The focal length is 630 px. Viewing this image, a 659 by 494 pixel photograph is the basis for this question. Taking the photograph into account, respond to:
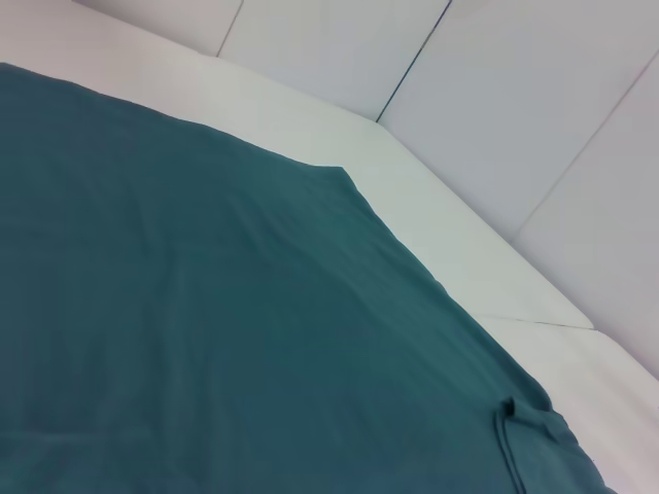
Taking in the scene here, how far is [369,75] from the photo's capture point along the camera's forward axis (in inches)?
43.53

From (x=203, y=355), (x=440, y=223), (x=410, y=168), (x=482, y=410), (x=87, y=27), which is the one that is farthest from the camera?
(x=410, y=168)

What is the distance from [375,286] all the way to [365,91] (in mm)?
634

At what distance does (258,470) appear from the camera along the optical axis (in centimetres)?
31.9

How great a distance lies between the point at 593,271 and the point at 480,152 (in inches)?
10.54

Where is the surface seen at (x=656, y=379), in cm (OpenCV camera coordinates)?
(43.2, 16.6, 82.1)

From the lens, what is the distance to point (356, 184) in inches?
31.78

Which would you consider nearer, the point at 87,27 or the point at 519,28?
the point at 87,27

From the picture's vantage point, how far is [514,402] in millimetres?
511

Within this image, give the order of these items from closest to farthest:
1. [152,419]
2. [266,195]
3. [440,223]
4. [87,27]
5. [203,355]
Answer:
1. [152,419]
2. [203,355]
3. [266,195]
4. [87,27]
5. [440,223]

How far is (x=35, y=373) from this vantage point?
293mm

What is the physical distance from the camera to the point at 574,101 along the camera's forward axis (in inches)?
36.39

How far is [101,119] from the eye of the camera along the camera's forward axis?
1.820 ft

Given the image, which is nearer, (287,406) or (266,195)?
(287,406)

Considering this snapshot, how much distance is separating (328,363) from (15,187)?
0.235 m

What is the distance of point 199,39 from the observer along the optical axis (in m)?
0.906

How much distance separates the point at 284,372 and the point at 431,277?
0.296 m

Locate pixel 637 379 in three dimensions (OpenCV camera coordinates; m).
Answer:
(0.385, 0.157, 0.775)

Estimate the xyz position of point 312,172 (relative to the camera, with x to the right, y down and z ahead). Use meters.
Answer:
(-0.012, -0.092, 0.732)

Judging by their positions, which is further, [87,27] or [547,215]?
[547,215]

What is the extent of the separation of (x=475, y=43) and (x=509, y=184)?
251 mm

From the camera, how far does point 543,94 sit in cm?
95.9

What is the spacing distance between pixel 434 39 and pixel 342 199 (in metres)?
0.531
